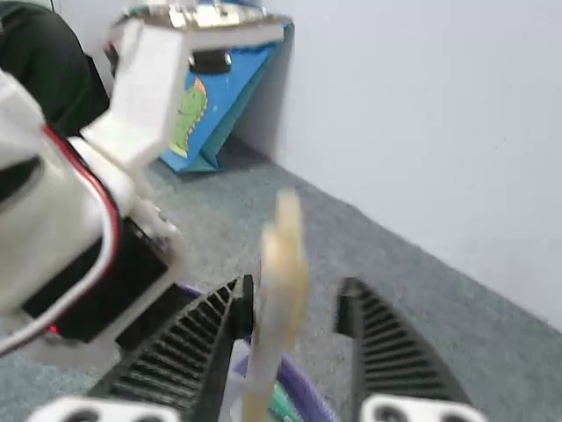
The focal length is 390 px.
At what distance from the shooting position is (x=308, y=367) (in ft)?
1.156

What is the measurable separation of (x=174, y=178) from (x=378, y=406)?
21.19 inches

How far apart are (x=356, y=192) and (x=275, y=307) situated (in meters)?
0.473

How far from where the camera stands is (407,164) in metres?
0.510

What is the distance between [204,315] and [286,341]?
0.107 feet

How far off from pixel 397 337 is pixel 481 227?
0.427m

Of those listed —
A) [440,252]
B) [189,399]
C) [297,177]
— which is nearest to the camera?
[189,399]

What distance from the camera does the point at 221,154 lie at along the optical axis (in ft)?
2.130

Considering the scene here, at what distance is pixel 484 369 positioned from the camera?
37.3 cm

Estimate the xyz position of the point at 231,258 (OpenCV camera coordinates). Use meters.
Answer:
(-0.066, 0.053, 0.452)

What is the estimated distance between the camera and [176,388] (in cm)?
8.1

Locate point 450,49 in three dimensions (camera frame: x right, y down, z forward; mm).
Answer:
(175, -176, 432)

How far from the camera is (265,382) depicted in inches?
5.37

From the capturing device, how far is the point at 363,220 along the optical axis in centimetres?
54.3

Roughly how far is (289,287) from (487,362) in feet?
1.133

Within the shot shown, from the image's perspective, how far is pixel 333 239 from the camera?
50.2 centimetres

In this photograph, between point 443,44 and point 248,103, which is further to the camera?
point 248,103

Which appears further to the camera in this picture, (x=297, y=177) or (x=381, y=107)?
(x=297, y=177)

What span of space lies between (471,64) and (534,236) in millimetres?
198

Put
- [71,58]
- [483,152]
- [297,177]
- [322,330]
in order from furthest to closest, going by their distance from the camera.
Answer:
[71,58]
[297,177]
[483,152]
[322,330]

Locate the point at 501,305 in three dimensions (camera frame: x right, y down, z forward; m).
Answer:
(0.238, 0.105, 0.444)

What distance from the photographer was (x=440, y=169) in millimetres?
483

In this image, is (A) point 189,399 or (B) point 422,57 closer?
(A) point 189,399
